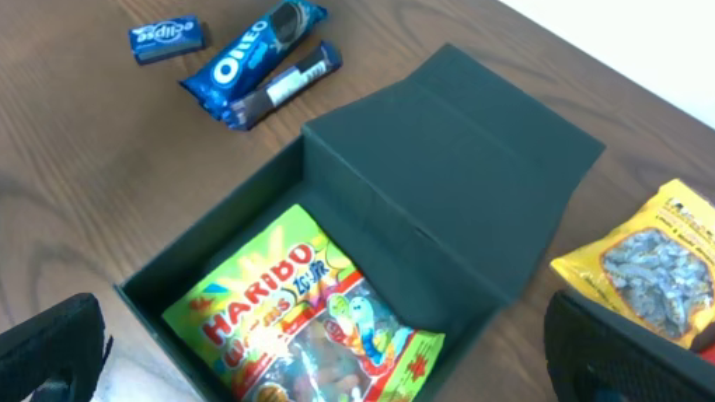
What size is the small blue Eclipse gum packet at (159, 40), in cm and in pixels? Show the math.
Actual size: about 7.7 cm
Opposite edges: (131, 48), (201, 29)
Size in the image = sqrt((201 - 131)^2 + (48 - 29)^2) = 73 px
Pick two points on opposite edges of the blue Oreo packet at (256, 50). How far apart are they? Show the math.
Actual size: about 4.7 cm
Opposite edges: (241, 34), (273, 68)
Size in the image = sqrt((273 - 241)^2 + (68 - 34)^2) = 47 px
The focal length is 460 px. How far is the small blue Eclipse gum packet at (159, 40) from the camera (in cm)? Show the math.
Distance = focal length * actual size / size in the image = 460 * 7.7 / 73 = 48.5 cm
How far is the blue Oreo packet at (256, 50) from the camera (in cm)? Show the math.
Distance = focal length * actual size / size in the image = 460 * 4.7 / 47 = 46.0 cm
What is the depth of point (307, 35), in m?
0.53
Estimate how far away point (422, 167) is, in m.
0.39
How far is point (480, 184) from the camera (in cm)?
39.8
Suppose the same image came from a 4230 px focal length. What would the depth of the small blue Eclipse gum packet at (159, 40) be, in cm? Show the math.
Distance = focal length * actual size / size in the image = 4230 * 7.7 / 73 = 446.2 cm
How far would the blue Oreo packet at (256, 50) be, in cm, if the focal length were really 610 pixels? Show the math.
Distance = focal length * actual size / size in the image = 610 * 4.7 / 47 = 61.0 cm
